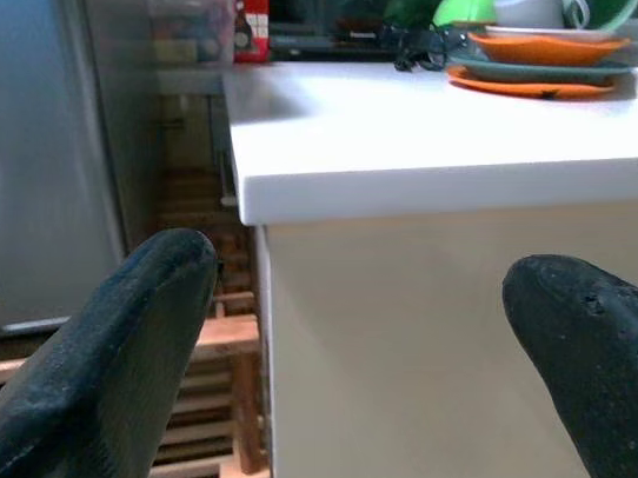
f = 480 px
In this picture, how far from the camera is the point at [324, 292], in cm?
36.3 cm
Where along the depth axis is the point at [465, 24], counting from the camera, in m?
0.757 m
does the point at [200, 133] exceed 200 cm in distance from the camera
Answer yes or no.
No
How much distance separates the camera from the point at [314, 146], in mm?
367 mm
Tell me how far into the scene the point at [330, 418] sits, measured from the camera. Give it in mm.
429 mm
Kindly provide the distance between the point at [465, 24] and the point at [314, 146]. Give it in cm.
53.4 cm
